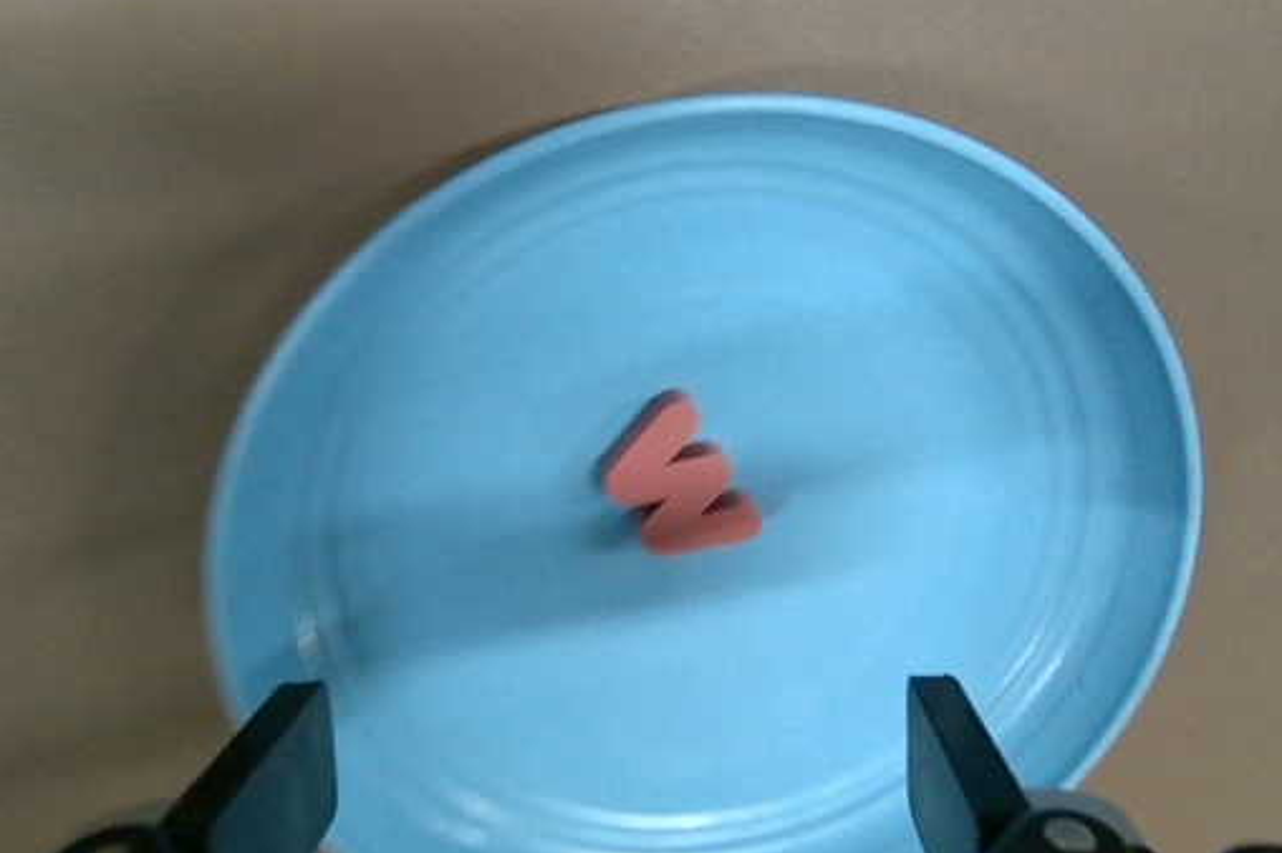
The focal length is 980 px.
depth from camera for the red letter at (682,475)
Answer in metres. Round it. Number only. 0.20
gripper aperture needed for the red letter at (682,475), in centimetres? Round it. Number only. 2
